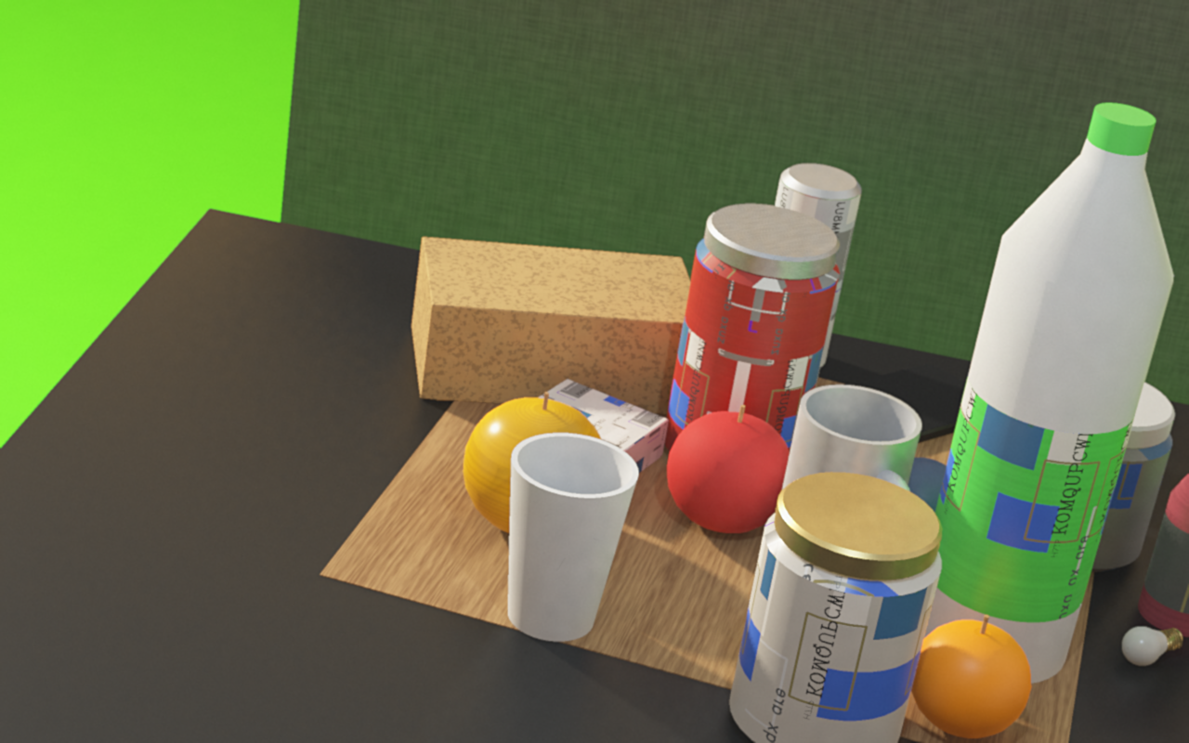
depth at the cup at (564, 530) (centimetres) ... 115
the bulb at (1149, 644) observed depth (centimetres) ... 124
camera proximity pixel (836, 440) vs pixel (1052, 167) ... pixel (836, 440)
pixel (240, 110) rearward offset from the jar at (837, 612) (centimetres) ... 257
